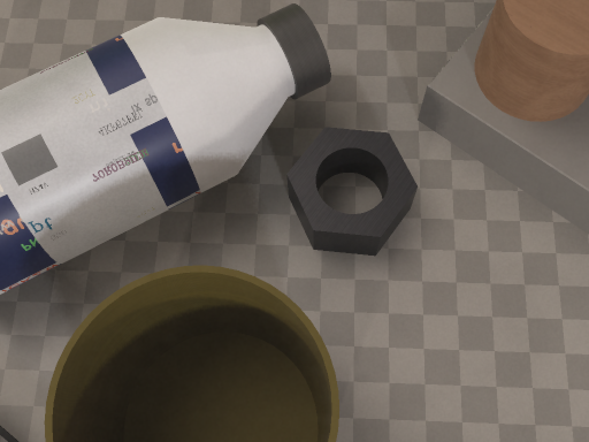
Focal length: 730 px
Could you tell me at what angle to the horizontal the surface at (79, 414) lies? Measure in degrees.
roughly 89 deg
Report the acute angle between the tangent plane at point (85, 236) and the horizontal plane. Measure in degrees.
roughly 85 deg
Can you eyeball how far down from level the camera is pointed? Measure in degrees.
roughly 69 deg
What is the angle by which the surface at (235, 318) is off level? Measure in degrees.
roughly 85 deg
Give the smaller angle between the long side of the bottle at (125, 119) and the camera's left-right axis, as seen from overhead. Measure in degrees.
roughly 29 deg
